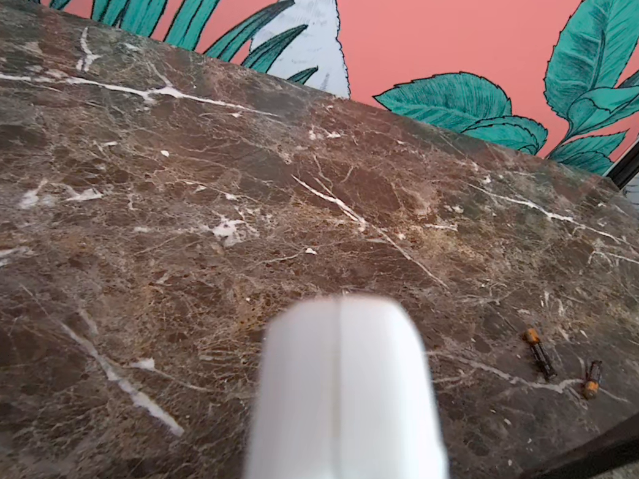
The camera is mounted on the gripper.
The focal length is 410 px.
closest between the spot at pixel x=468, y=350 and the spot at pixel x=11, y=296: The spot at pixel x=11, y=296
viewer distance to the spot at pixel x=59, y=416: 205 mm
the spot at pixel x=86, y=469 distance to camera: 194 mm
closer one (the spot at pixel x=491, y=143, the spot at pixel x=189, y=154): The spot at pixel x=189, y=154
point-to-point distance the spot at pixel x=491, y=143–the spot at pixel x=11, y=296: 596 mm
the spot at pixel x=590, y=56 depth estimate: 601 mm
